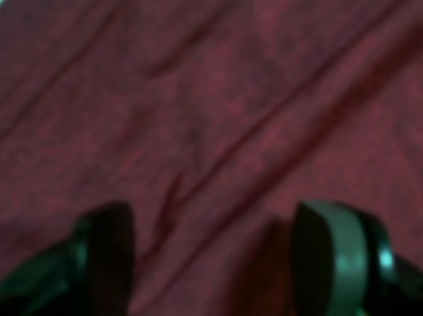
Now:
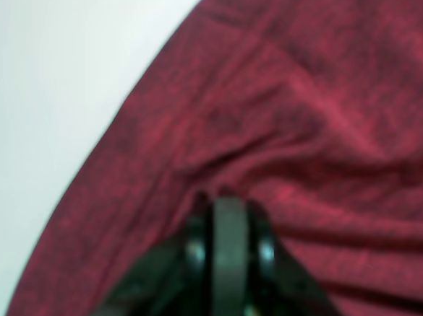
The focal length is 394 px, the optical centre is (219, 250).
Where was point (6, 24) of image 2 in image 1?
out of view
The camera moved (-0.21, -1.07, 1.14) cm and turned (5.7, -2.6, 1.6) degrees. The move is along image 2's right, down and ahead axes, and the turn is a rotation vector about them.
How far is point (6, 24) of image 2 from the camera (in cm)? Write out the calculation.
In image 1: out of view, so can't triangulate
Estimated depth ≈ 10.9 cm
